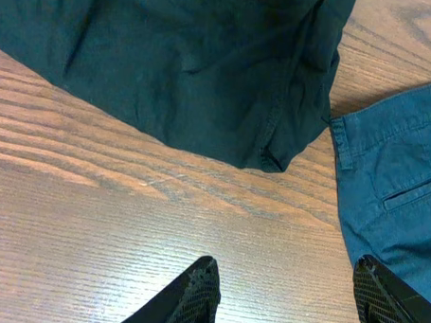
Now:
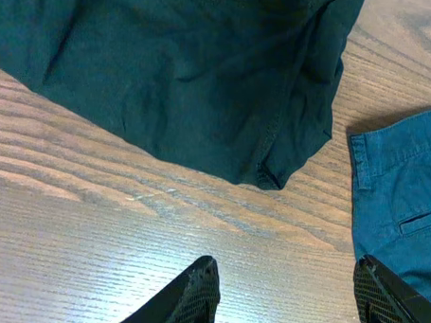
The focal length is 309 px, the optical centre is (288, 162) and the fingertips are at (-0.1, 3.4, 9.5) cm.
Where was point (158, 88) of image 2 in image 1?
[167, 80]
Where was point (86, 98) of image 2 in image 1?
[102, 91]
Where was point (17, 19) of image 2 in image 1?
[39, 18]
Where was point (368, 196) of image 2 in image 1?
[350, 175]
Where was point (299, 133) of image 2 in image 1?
[299, 119]
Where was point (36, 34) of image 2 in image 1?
[56, 32]
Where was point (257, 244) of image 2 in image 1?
[261, 225]
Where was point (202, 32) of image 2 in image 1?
[206, 27]
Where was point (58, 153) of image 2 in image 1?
[76, 143]
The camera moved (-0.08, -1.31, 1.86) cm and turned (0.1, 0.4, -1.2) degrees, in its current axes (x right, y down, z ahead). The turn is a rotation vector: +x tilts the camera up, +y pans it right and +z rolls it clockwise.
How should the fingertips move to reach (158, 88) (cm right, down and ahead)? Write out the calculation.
In image 1: (167, 80)
Lens distortion: small
Without the rotation = (167, 80) rotated by (-0.1, -0.4, 1.2) degrees = (166, 78)
Disparity in y = 78 - 88 = -10 px
Pixels from centre = 78 - 162 = -84 px
Depth = (focal length · move down - pixels from centre · move ahead) / disparity = (309 · (-1.31) - (-84) · 1.86) / (-10) = (-404.79 - (-156.24)) / (-10) = -248.55 / (-10) = 24.9 cm
Right of the camera = (x - centre x) · depth / focal length = (158 - 288) · 24.9 / 309 = -10.5 cm
Down from the camera = (y - centre y) · depth / focal length = (88 - 162) · 24.9 / 309 = -6.0 cm
From the fingertips = (right, down, depth) - fingertips = (-10.5, -6.0, 24.9) - (-0.1, 3.4, 9.5) = (-10.4, -9.4, 15.4) cm
Between the fingers? no
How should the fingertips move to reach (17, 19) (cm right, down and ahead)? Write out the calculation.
In image 1: (39, 18)
Lens distortion: small
Without the rotation = (39, 18) rotated by (-0.1, -0.4, 1.2) degrees = (39, 13)
Disparity in x = 39 - 17 = 22 px
Pixels from centre = 39 - 288 = -249 px
Depth = (focal length · move right - pixels from centre · move ahead) / disparity = (309 · (-0.08) - (-249) · 1.86) / 22 = (-24.72 - (-463.14)) / 22 = 438.42 / 22 = 19.9 cm
Right of the camera ≈ -17.7 cm
Down from the camera ≈ -9.3 cm
From the fingertips = (right, down, depth) - fingertips = (-17.7, -9.3, 19.9) - (-0.1, 3.4, 9.5) = (-17.6, -12.7, 10.4) cm
Between the fingers? no
